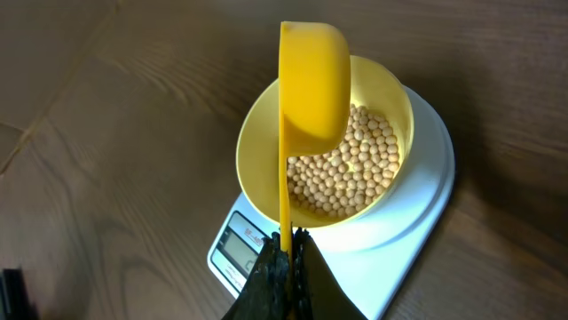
Estimate how far pixel 232,218 lies from pixel 25,268 in the physical scene.
A: 0.447 meters
B: 0.108 meters
C: 0.220 meters
Answer: A
Measure the straight-line distance from pixel 379,167 to pixel 497,111.
A: 0.028 meters
B: 0.054 meters
C: 0.104 meters
Answer: C
Find the depth of pixel 379,167.
A: 0.116 meters
B: 0.193 meters
Answer: B
What distance separates pixel 232,218 from the camera?
A: 0.270 meters
B: 0.550 meters
Answer: A
Distance from pixel 145,192 to pixel 383,100?
A: 1.270 meters
B: 0.330 meters
C: 2.490 meters
D: 0.648 meters
Answer: B
Compare pixel 25,268 with pixel 497,111: which one is closer to the camera?
A: pixel 497,111
B: pixel 25,268
Answer: A
How far into the scene is pixel 145,192, counting from the camera?
A: 0.250 meters
B: 0.603 meters
C: 0.388 meters
Answer: C
